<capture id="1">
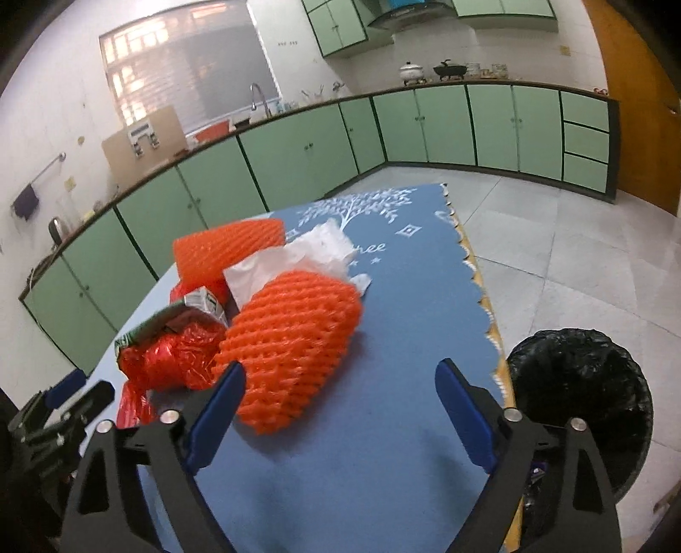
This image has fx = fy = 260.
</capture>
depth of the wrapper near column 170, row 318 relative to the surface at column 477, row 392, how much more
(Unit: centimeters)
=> 11.5 centimetres
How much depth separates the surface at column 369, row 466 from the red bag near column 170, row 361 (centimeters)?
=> 4.9 centimetres
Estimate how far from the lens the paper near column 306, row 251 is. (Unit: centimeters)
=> 21.6 centimetres
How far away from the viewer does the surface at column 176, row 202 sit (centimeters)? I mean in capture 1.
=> 126.5 centimetres
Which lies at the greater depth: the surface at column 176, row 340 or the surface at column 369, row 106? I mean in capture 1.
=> the surface at column 369, row 106
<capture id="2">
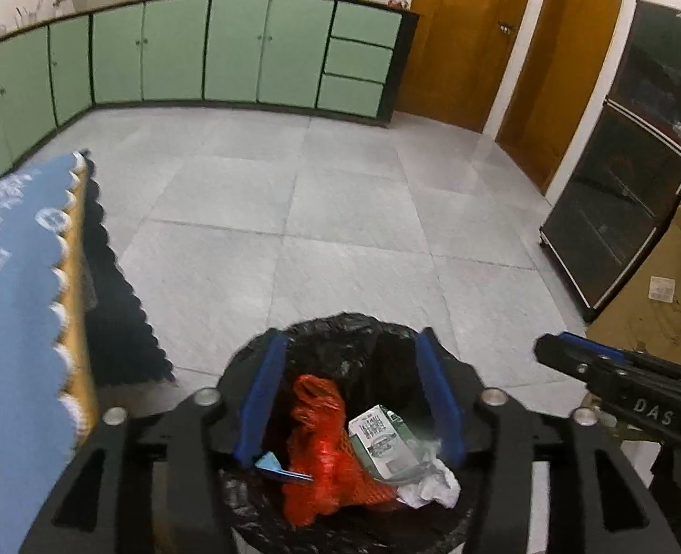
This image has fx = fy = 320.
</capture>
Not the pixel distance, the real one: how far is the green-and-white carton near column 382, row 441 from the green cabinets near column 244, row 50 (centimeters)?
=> 197.7 centimetres
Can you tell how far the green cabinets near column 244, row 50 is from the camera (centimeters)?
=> 148.1 centimetres
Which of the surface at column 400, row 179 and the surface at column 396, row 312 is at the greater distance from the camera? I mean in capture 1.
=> the surface at column 400, row 179
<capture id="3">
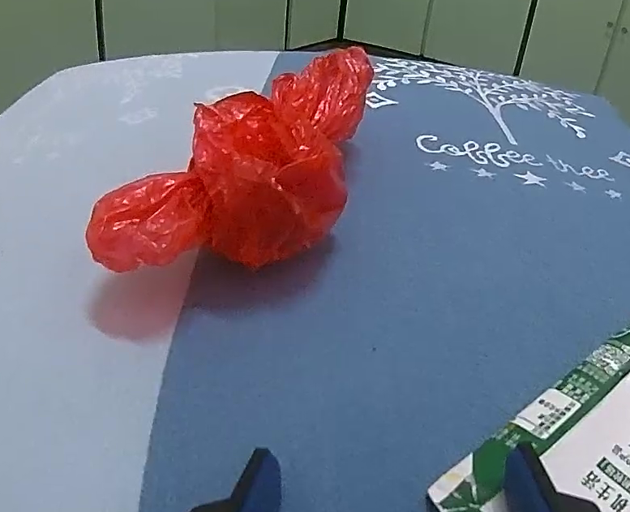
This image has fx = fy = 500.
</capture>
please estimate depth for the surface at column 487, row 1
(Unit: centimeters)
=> 192.5 centimetres
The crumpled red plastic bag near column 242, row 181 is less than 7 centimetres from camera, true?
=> no
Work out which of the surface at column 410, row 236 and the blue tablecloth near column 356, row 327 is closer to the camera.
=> the blue tablecloth near column 356, row 327
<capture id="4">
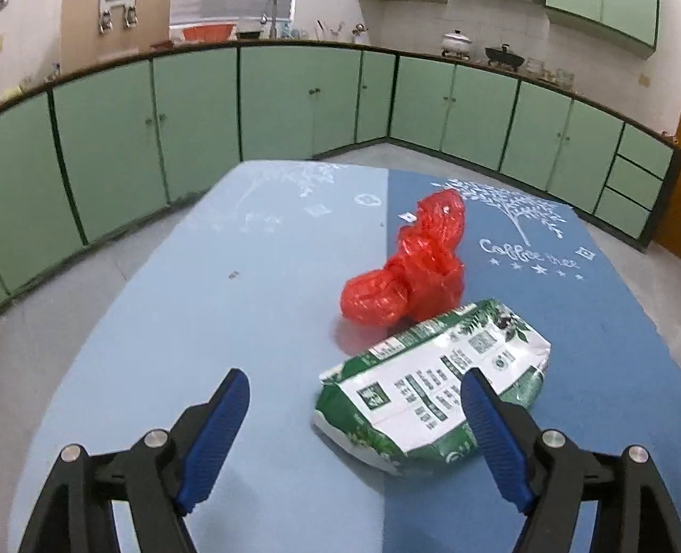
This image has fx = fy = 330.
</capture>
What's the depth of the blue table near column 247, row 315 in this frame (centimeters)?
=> 23.8 centimetres
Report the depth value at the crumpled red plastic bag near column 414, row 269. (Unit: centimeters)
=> 20.9 centimetres
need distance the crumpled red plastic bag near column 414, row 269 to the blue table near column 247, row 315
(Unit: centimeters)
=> 12.6 centimetres
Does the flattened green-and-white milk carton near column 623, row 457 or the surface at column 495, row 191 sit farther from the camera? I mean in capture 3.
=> the surface at column 495, row 191
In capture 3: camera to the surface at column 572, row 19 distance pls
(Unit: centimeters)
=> 173.5 centimetres
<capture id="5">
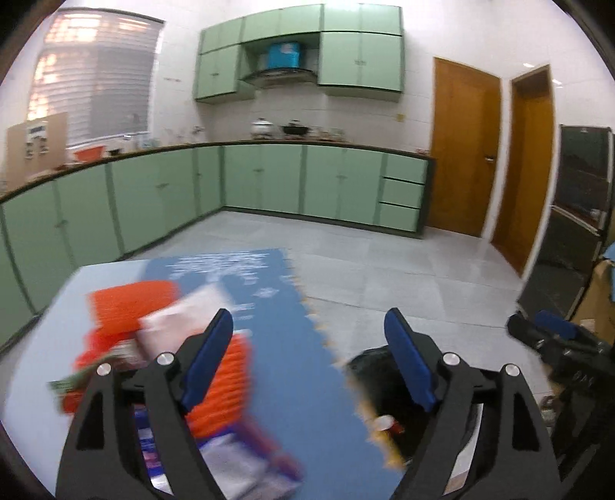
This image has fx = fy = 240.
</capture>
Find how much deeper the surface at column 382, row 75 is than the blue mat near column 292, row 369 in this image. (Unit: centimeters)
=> 138.4 centimetres
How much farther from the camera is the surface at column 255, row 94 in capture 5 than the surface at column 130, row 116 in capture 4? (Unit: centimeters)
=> 139.4 centimetres
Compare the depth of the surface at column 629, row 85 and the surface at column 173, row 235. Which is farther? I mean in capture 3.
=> the surface at column 629, row 85
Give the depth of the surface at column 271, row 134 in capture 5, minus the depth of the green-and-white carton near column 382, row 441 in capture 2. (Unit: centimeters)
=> 196.4 centimetres
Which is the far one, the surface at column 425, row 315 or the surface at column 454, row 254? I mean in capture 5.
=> the surface at column 454, row 254
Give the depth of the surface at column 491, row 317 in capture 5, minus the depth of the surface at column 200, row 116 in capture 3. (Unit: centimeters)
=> 89.4 centimetres
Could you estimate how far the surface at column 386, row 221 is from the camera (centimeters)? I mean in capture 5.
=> 210.7 centimetres
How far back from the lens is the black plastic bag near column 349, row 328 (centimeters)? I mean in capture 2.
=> 42.8 centimetres
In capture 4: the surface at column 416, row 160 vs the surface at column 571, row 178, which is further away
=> the surface at column 416, row 160
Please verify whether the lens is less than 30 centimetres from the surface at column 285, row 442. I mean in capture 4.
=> yes
